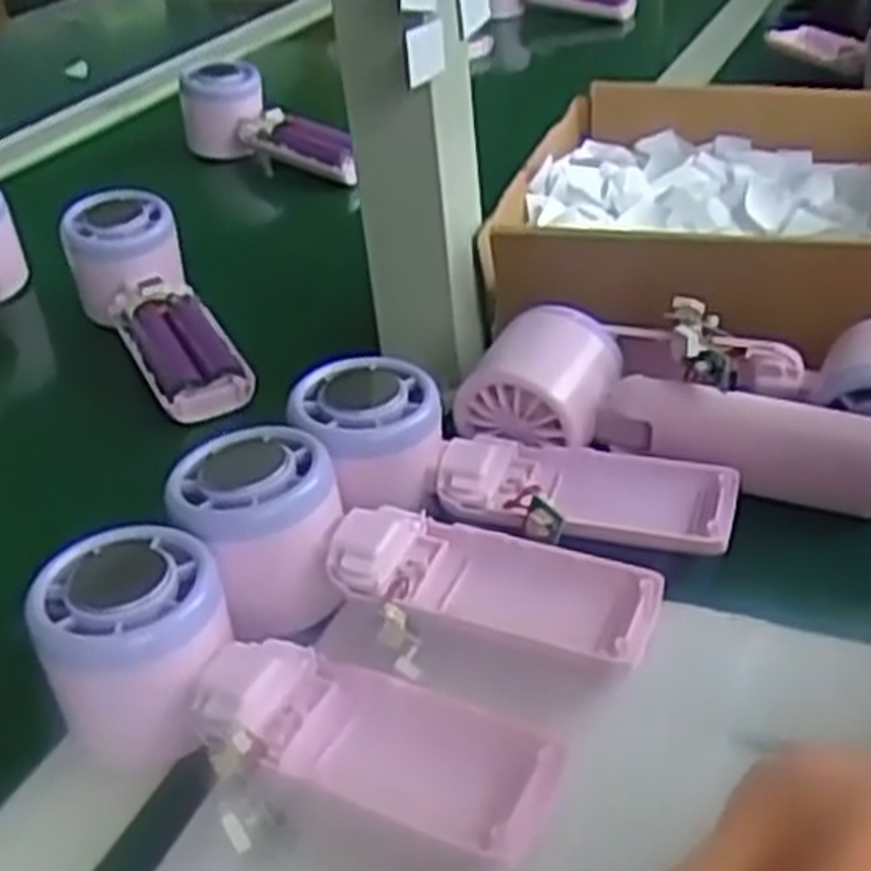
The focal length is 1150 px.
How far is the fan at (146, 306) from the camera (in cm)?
58.5
